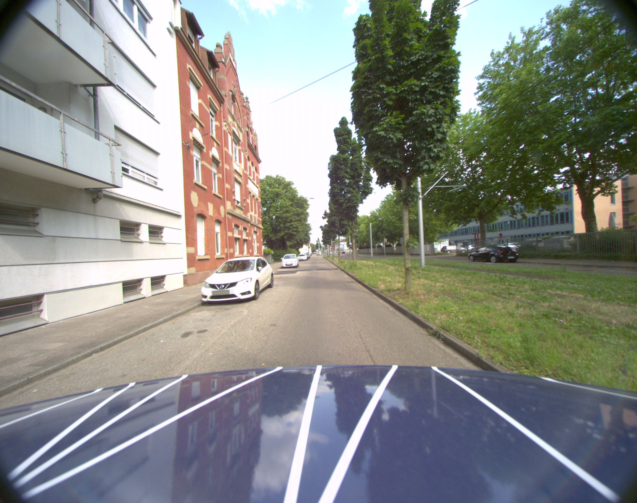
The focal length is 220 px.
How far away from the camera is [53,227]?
5558 millimetres

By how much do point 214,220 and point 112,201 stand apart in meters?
7.24

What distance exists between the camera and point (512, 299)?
6.25m

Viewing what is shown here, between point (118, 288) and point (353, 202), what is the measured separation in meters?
13.0

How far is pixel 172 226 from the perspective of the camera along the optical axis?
33.5 ft

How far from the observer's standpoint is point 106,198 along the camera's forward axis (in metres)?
6.87

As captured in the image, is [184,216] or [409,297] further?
[184,216]

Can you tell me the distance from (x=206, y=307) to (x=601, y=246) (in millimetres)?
25209

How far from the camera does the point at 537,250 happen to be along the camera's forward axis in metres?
19.8

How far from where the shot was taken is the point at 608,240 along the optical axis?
51.0 ft

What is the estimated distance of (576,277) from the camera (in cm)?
901

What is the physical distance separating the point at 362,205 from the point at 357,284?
788 cm

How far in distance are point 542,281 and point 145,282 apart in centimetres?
1551

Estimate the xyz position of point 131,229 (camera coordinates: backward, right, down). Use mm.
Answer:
(-8083, -6802, -888)

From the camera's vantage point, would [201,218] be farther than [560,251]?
No

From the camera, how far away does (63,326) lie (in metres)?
5.60

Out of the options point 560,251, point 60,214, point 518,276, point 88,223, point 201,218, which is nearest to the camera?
point 60,214

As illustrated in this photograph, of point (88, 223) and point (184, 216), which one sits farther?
point (184, 216)

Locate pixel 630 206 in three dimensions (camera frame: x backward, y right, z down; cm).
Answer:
(-3729, 5185, -782)

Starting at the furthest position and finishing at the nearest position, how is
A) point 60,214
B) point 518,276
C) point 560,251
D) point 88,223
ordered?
point 560,251 → point 518,276 → point 88,223 → point 60,214

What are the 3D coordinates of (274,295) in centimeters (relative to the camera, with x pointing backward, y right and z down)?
(-920, -184, 169)

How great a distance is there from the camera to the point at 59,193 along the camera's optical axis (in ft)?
18.7

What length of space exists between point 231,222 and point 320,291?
10.4m
